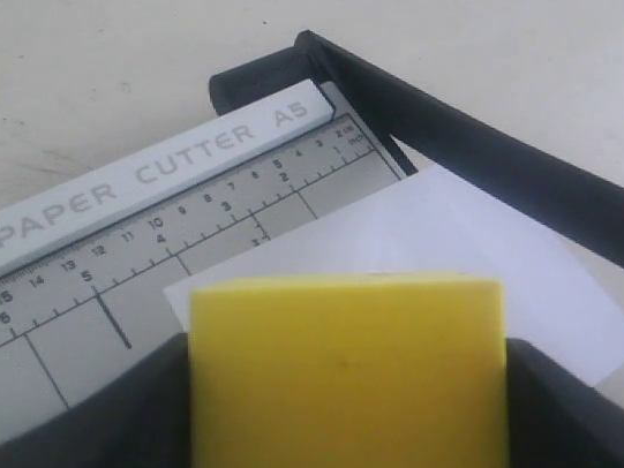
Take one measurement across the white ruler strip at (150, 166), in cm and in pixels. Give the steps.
Physical size ≈ 1.9 cm
Edges: (143, 150), (165, 197)
Size in pixels = √((165 - 143)² + (197 - 150)²) = 52 px
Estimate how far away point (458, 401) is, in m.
0.10
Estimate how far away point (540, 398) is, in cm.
9.3
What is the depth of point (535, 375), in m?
0.10
